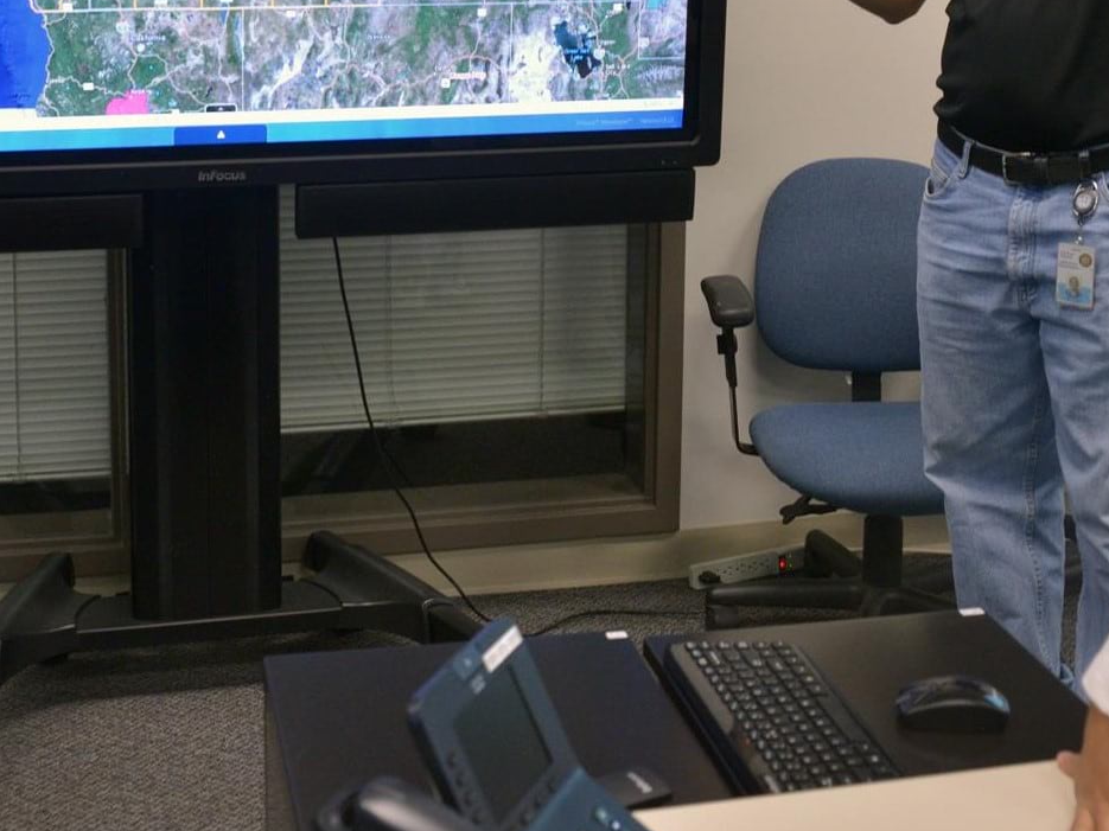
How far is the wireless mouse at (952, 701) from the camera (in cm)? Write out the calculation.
Edges: (894, 704), (1010, 707)
Physical size ≈ 9.5 cm
Size in the image = sqrt((1010 - 894)^2 + (707 - 704)^2) = 116 px
Focal length ≈ 1700 px
Distance from the camera = focal length * physical size / size in the image = 1700 * 9.5 / 116 = 139.2 cm
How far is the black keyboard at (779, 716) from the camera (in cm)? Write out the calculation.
Edges: (667, 647), (895, 776)
Physical size ≈ 21.2 cm
Size in the image = sqrt((895 - 667)^2 + (776 - 647)^2) = 262 px
Distance from the camera = focal length * physical size / size in the image = 1700 * 21.2 / 262 = 137.6 cm
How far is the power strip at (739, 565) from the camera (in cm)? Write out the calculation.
Edges: (689, 578), (801, 558)
Physical size ≈ 23.8 cm
Size in the image = sqrt((801 - 689)^2 + (578 - 558)^2) = 114 px
Distance from the camera = focal length * physical size / size in the image = 1700 * 23.8 / 114 = 354.9 cm
